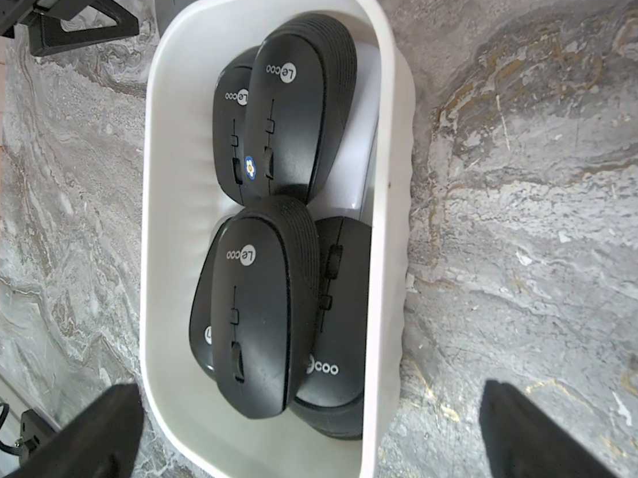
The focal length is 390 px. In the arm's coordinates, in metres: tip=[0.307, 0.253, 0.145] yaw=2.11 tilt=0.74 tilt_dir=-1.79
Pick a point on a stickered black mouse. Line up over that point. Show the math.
Stickered black mouse: at (326, 405)
Where the gripper would land: (453, 290)
Gap right in the image ≈ -0.043 m
Gap up in the image ≈ -0.044 m
Image right, in the arm's axes = (cos(yaw), sin(yaw)) = (cos(2.11), sin(2.11)) = (-0.513, 0.858)
Image up, in the arm's axes = (-sin(yaw), cos(yaw)) = (-0.858, -0.513)
Move = gap right × image right + gap up × image up = -0.043 × (-0.513, 0.858) + (-0.044) × (-0.858, -0.513) = (0.060, -0.014) m
New position = tip + move = (0.307, 0.253) + (0.060, -0.014) = (0.367, 0.239) m
Length of the move = √(0.060² + (-0.014)²) = 0.062 m
Lined up before moving (within 0.02 m)? 0.062 ≥ 0.02, so no
